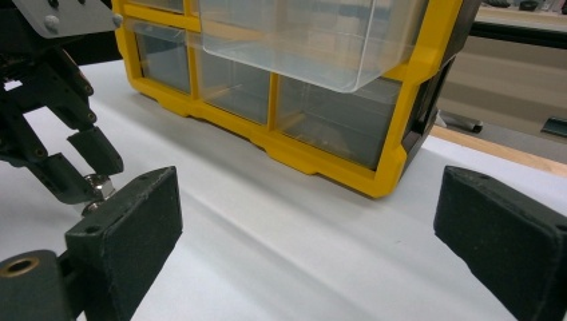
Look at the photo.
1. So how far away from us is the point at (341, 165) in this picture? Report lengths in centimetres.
26.1 centimetres
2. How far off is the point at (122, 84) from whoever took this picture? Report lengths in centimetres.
45.6 centimetres
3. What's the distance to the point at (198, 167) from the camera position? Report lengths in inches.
11.1 inches
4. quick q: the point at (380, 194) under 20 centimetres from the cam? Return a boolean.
False
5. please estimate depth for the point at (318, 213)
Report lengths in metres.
0.240 metres
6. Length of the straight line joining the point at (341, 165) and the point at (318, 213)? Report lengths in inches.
2.0 inches
